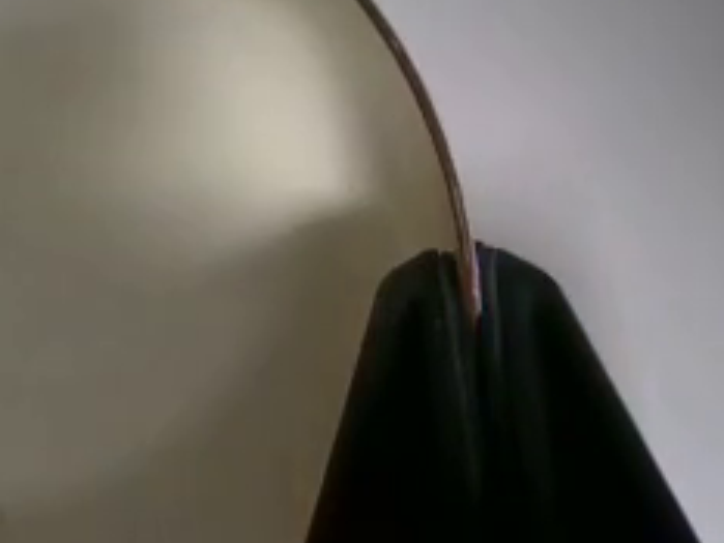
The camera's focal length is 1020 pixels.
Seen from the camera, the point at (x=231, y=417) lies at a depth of 15.2cm.
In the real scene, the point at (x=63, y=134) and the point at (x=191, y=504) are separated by 5.9cm, point to point.
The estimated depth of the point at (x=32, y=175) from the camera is 15.9cm.
